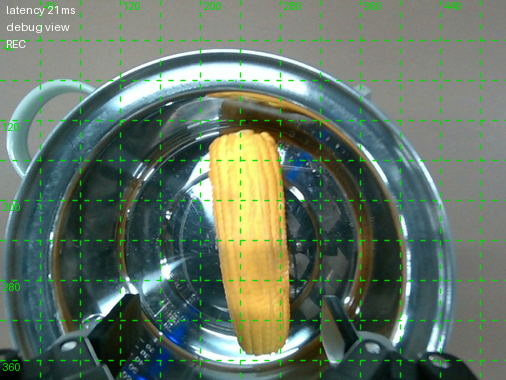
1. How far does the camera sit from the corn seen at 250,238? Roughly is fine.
Roughly 18 cm
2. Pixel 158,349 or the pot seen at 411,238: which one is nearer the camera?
The pot seen at 411,238
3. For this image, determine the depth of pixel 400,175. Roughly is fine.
Roughly 16 cm
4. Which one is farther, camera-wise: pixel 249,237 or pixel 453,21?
Pixel 453,21
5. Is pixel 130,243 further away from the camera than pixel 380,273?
Yes
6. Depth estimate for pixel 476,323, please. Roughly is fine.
Roughly 27 cm
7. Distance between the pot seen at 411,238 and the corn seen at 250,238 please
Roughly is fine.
Roughly 9 cm
